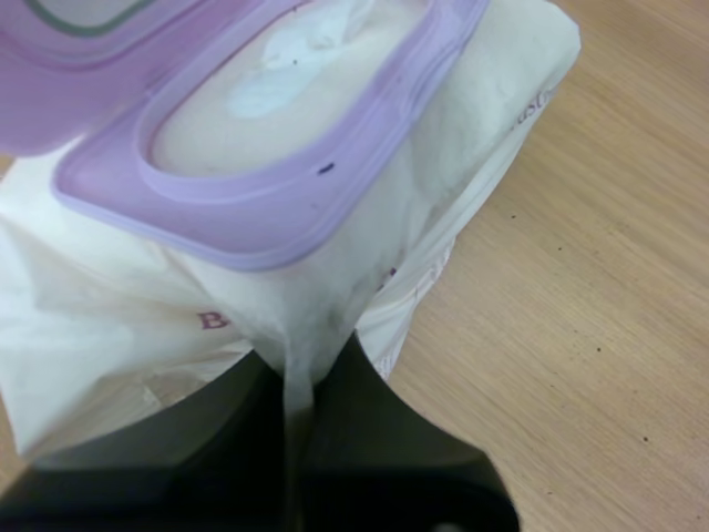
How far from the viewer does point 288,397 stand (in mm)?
99

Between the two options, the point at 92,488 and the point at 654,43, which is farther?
the point at 654,43

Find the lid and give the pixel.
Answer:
[67, 78]

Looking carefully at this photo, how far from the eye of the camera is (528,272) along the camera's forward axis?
173 millimetres

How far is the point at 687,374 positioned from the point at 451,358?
0.096 metres

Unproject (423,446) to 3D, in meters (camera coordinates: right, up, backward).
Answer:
(0.009, -0.027, -0.063)

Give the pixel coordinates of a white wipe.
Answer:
[300, 57]

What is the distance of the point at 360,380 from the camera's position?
0.308 ft

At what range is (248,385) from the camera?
0.093 m

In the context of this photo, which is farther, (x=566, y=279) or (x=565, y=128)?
(x=565, y=128)

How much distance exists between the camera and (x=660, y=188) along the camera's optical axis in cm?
20.5

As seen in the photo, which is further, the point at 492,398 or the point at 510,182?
the point at 510,182

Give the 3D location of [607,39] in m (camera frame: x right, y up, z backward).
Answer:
(0.142, 0.131, -0.247)

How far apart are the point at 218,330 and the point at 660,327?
170mm

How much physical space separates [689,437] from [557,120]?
0.148 metres

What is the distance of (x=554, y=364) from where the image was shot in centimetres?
15.8

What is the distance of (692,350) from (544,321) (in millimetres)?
64

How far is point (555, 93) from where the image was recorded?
220 mm

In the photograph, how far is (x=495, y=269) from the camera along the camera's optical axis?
17.1cm
